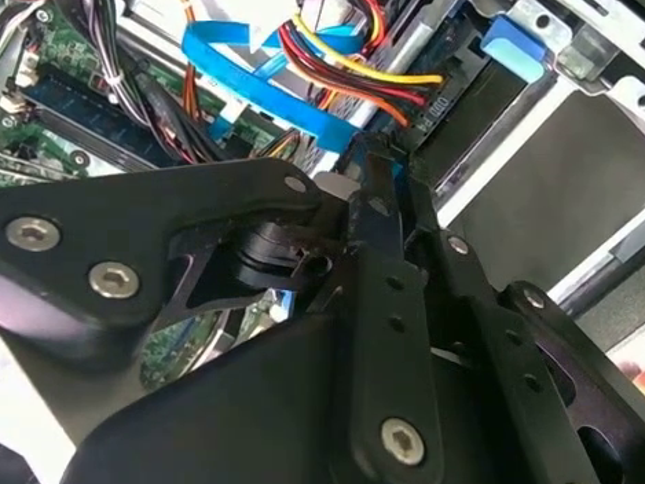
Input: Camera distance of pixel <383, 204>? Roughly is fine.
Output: 0.12m.
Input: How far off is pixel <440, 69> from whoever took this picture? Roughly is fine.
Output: 0.14m.
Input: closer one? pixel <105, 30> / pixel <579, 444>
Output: Pixel <579, 444>.
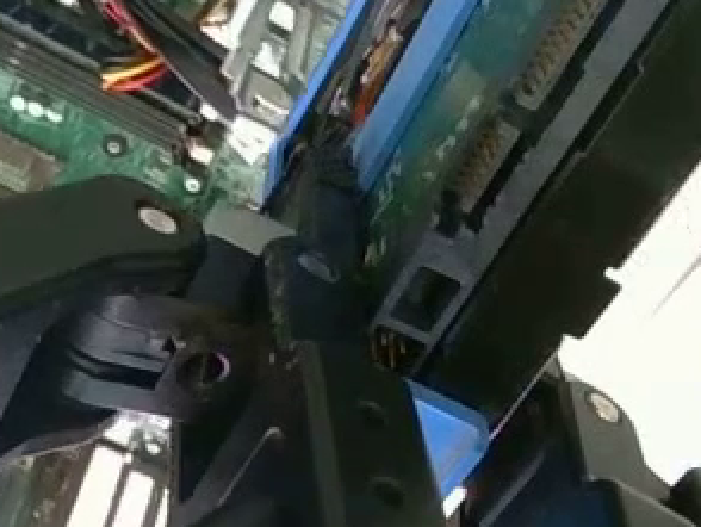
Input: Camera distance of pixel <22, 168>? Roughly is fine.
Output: 0.43m.
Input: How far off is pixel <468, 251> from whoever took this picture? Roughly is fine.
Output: 0.11m.
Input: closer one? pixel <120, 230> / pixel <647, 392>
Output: Pixel <120, 230>.
